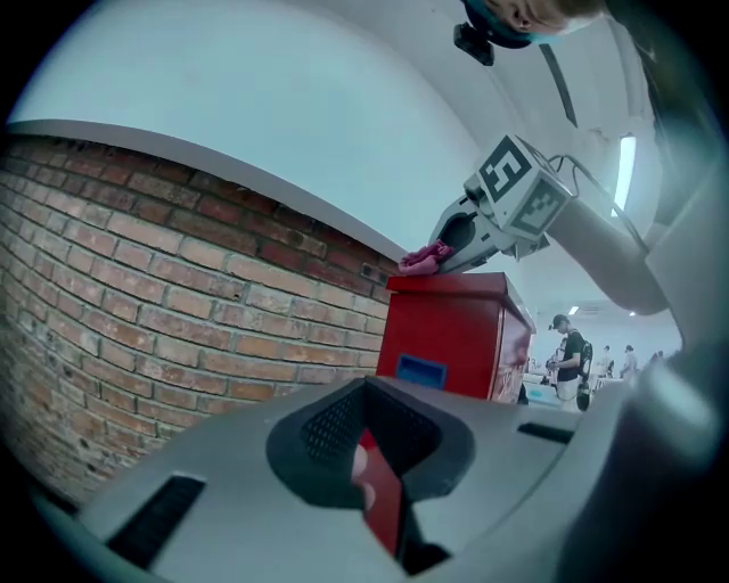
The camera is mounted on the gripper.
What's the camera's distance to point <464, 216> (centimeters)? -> Roughly 19.9 centimeters.
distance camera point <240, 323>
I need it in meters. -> That's 0.346 meters.
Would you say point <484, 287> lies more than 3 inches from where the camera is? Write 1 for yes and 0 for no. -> 1
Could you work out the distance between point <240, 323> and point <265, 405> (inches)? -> Approximately 14.6 inches.
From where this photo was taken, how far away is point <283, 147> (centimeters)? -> Looks like 26.4 centimeters.
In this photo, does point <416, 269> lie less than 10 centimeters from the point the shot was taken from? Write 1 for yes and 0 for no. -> 0
